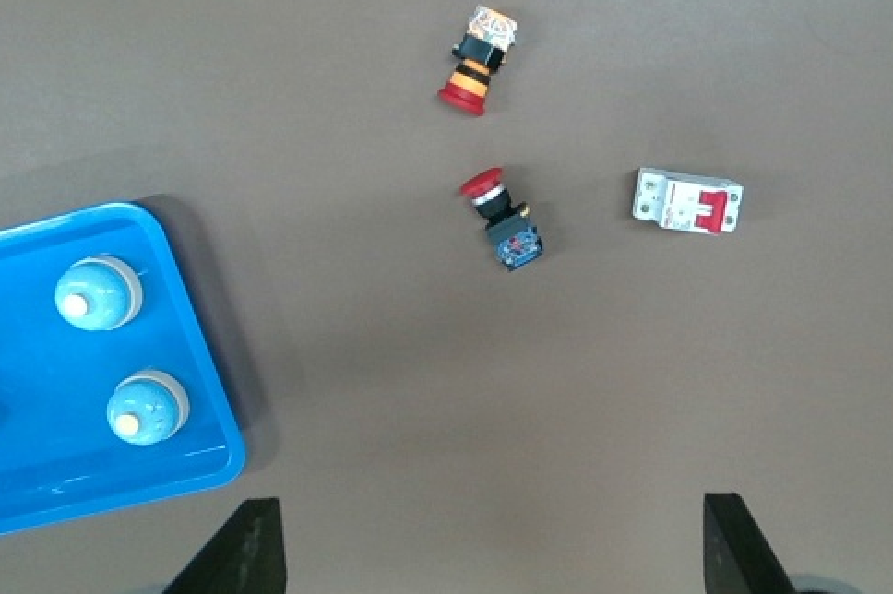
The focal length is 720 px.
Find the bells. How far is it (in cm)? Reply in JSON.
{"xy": [95, 292], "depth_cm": 58.1}
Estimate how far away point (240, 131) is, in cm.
58.4
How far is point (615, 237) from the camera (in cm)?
59.2
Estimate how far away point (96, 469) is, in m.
0.659
